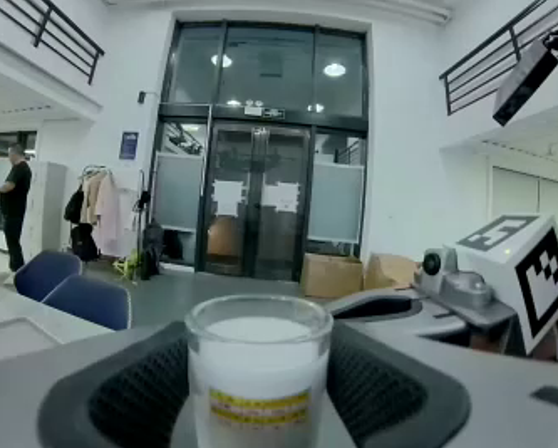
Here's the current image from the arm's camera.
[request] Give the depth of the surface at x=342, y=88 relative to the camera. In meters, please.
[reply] 3.99
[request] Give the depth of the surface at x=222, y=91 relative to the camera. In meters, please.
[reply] 3.84
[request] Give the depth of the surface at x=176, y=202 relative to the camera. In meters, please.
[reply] 3.86
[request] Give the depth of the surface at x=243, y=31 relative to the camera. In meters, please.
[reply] 3.79
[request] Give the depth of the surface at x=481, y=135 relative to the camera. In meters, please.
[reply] 3.10
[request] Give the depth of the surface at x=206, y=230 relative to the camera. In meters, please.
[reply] 3.94
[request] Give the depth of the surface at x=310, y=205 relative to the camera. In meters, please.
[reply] 4.00
